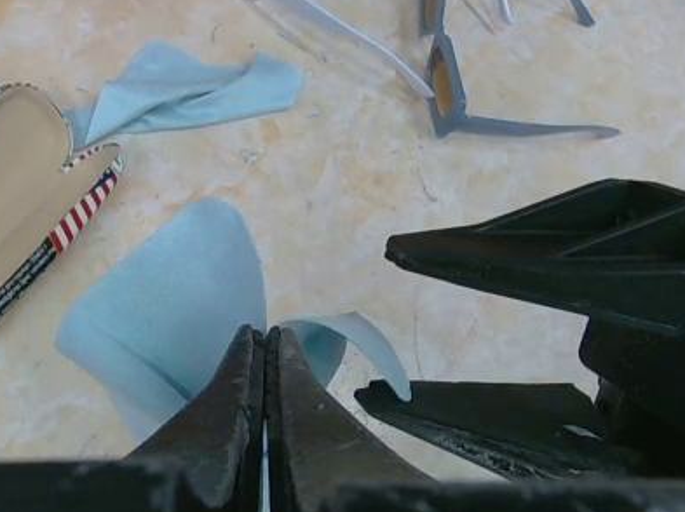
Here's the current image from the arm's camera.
Tell me which of point (152, 126) and point (602, 199) sits nearer to the lens. Answer: Point (602, 199)
Give me the depth of point (40, 450). Answer: 0.350 m
What is the depth value of point (474, 80)? Answer: 0.523 m
